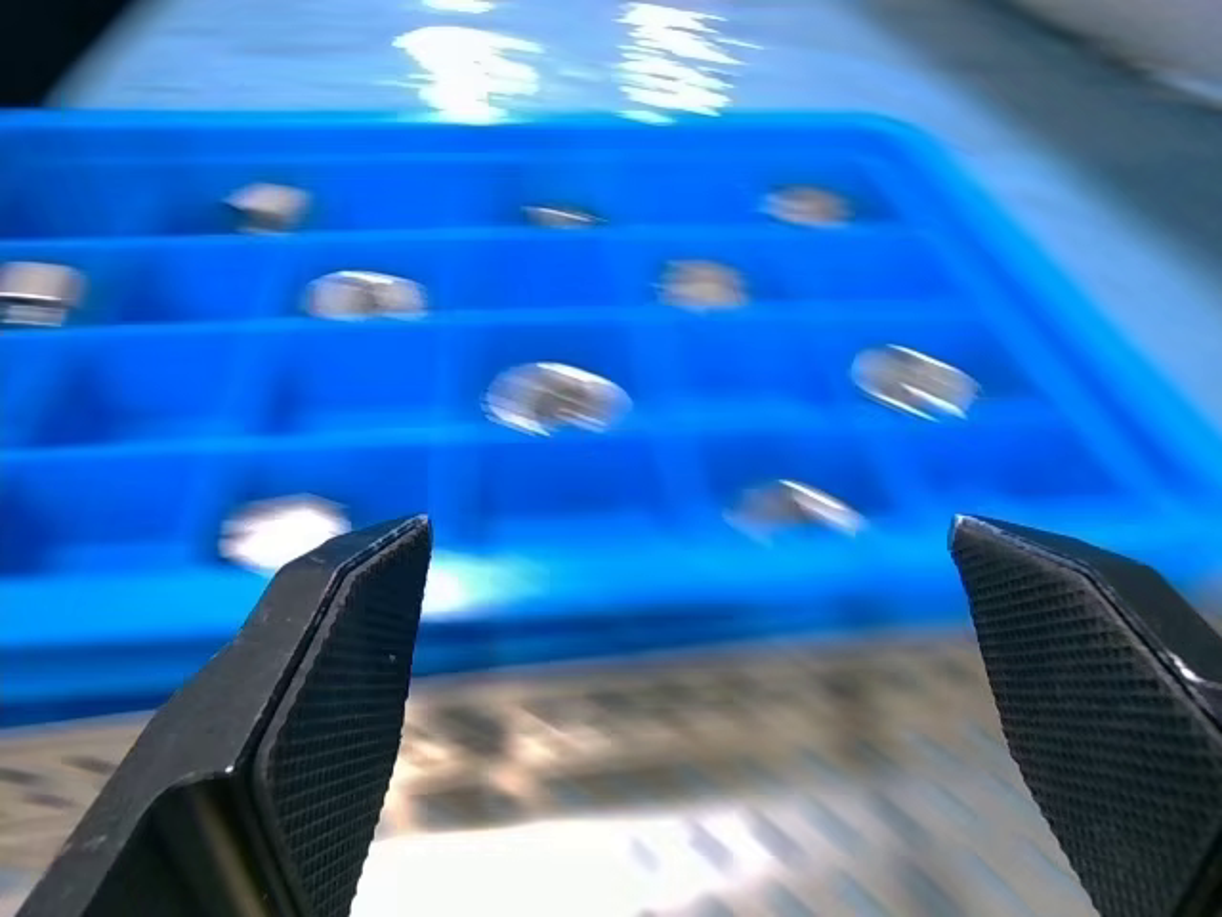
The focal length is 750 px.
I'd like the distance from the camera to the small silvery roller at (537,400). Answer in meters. Estimated at 0.209 m.
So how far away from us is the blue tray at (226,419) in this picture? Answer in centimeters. Its depth is about 21.2 cm.
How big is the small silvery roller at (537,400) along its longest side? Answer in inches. close to 1.6 in
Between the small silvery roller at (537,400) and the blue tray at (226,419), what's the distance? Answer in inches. approx 3.5 in
